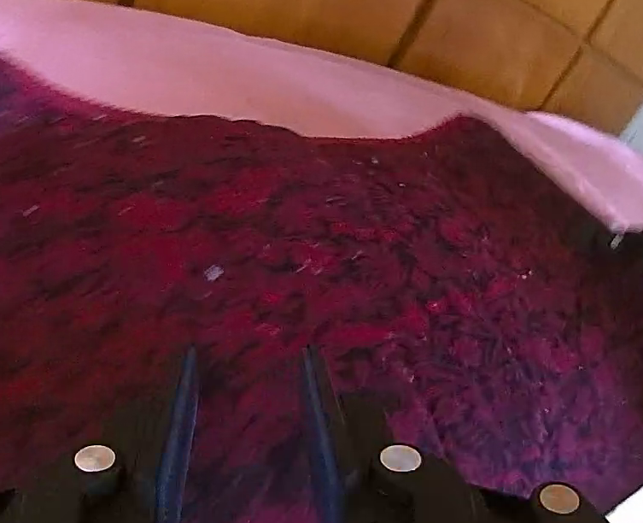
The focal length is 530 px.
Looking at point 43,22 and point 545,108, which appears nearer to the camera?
point 43,22

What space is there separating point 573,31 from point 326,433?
2.915 ft

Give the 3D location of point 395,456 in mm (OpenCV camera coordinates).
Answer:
(12, 31, 78)

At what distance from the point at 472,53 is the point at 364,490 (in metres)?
0.757

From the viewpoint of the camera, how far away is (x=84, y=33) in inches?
13.77

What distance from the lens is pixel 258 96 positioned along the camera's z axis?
389 mm

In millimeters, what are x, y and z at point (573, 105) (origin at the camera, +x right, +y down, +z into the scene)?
(499, -288, 908)

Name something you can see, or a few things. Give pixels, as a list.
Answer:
- garment (251, 242)

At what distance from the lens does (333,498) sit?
0.076 meters

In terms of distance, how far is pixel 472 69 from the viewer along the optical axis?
0.742 meters

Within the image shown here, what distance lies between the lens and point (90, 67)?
322 millimetres

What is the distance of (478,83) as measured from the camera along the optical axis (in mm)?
771

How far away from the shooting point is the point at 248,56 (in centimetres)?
43.3

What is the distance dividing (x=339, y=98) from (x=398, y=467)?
0.417 metres

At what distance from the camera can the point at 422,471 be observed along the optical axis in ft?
0.248

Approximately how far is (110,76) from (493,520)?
349 mm
